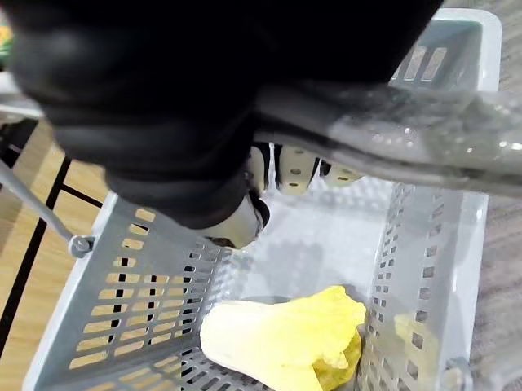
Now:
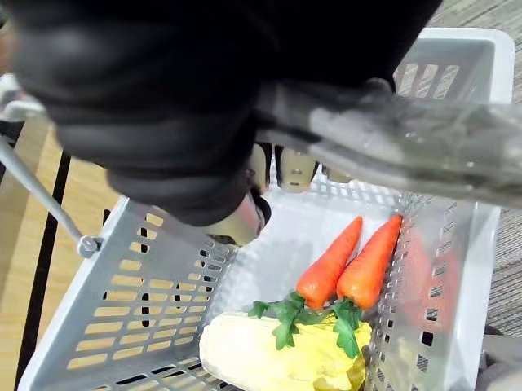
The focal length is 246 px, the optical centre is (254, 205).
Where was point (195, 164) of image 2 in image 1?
on the gripper
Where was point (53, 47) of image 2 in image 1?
on the gripper
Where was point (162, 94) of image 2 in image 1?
on the gripper
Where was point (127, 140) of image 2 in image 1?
on the gripper
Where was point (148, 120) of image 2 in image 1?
on the gripper
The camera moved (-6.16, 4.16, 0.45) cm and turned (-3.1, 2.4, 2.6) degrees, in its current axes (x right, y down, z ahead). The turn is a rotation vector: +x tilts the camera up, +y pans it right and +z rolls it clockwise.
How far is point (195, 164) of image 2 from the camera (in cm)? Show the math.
Same point in image 1: it moves with the camera, so can't triangulate
Estimated depth ≈ 6.3 cm
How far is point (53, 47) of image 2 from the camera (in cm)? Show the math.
Same point in image 1: it moves with the camera, so can't triangulate
Estimated depth ≈ 4.2 cm
